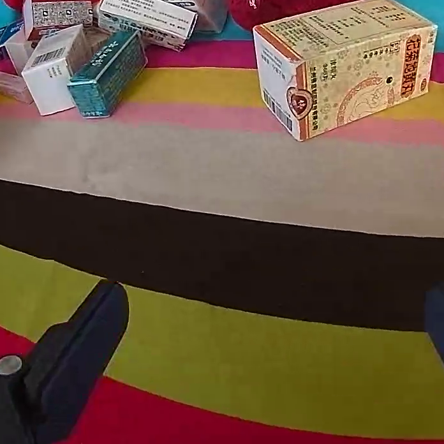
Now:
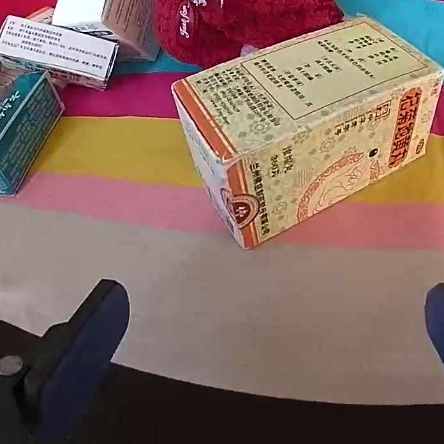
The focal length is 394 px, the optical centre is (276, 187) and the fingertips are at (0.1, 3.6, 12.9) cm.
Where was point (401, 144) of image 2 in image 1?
[409, 78]
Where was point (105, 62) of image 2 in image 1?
[187, 26]
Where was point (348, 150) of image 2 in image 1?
[372, 73]
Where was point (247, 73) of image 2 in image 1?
[304, 22]
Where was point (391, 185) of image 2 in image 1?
[403, 109]
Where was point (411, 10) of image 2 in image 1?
out of view
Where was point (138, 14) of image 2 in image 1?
out of view
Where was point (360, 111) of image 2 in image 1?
[379, 44]
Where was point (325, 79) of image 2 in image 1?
[356, 26]
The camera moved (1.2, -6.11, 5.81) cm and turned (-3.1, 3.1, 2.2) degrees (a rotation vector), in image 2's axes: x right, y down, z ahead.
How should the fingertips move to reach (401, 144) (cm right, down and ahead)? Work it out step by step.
In image 1: (409, 78)
Lens distortion: too large to triangulate
Depth ~ 16.2 cm
Right of the camera ~ 5.4 cm
Down from the camera ~ -1.8 cm
From the fingertips = (right, down, depth) - fingertips = (5.4, -1.8, 16.2) - (0.1, 3.6, 12.9) = (5.3, -5.4, 3.3) cm
Between the fingers? no
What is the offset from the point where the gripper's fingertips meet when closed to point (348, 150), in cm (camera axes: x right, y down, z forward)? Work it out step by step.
In image 1: (372, 73)
Lens distortion: too large to triangulate
Depth ~ 14.6 cm
Right of the camera = (x - centre x) * depth / focal length = (348 - 276) * 14.6 / 394 = 2.7 cm
Down from the camera = (y - centre y) * depth / focal length = (150 - 187) * 14.6 / 394 = -1.4 cm
From the fingertips = (right, down, depth) - fingertips = (2.7, -1.4, 14.6) - (0.1, 3.6, 12.9) = (2.6, -5.0, 1.7) cm
Between the fingers? no
